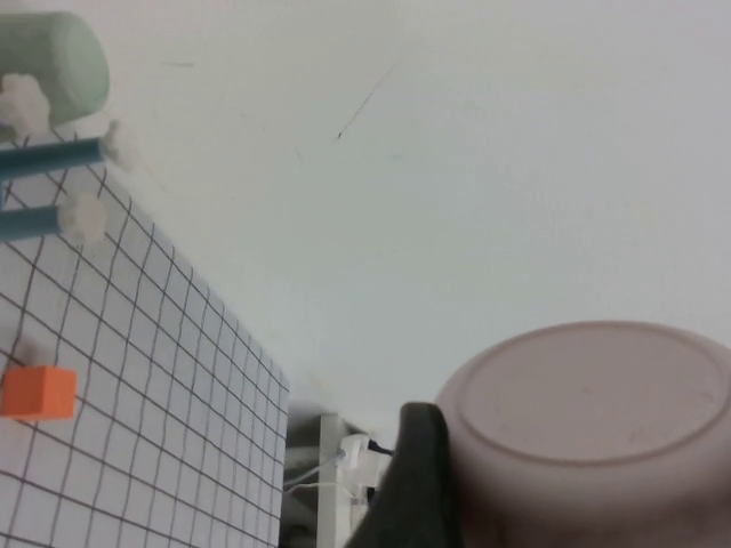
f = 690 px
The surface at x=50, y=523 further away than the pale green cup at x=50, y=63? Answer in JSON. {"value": true}
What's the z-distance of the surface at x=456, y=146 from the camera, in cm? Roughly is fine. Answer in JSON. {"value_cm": 64}
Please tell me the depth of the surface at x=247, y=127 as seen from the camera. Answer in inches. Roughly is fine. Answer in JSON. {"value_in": 25}
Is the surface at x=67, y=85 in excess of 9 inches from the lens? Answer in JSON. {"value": true}
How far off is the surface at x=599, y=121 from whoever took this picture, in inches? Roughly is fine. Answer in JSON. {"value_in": 24}
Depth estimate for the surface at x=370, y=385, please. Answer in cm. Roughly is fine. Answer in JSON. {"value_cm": 102}
